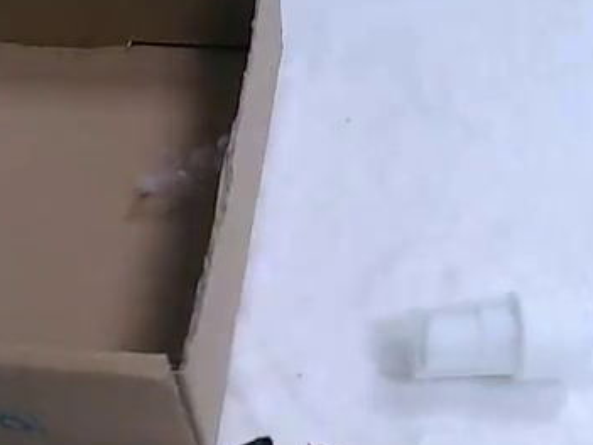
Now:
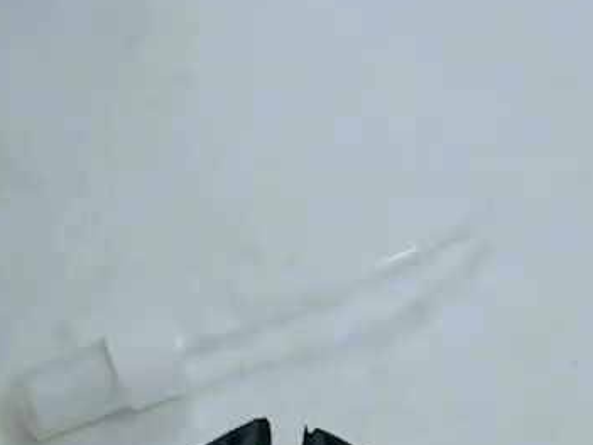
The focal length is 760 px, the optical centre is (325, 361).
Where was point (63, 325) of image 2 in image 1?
[449, 265]
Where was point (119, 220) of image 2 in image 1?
[524, 169]
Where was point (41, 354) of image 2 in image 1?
[422, 288]
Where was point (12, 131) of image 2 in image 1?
[430, 44]
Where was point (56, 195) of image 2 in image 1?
[463, 124]
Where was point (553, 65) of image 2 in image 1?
out of view
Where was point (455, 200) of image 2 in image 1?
out of view
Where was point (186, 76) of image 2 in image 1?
out of view
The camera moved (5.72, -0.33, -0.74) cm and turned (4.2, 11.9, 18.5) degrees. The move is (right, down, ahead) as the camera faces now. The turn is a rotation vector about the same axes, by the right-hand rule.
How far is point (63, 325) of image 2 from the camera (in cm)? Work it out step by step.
Match in image 1: (449, 265)
Lens distortion: small
Corrected for the turn = (449, 265) rotated by (-4.2, -11.9, -18.5) degrees = (265, 312)
Shift in x = 265 - 63 = 202 px
Pixels from centre = 265 - 325 = -60 px
Depth = (focal length × move right - pixels from centre × move ahead) / shift = (760 × 5.72 - (-60) × (-0.74)) / 202 = (4347.2 - 44.4) / 202 = 4302.8 / 202 = 21.3 cm
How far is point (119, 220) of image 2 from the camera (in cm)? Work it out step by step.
Match in image 1: (524, 169)
Lens distortion: small
Corrected for the turn = (524, 169) rotated by (-4.2, -11.9, -18.5) degrees = (304, 204)
Shift in x = 304 - 119 = 185 px
Pixels from centre = 304 - 325 = -21 px
Depth = (focal length × move right - pixels from centre × move ahead) / shift = (760 × 5.72 - (-21) × (-0.74)) / 185 = (4347.2 - 15.54) / 185 = 4331.66 / 185 = 23.4 cm
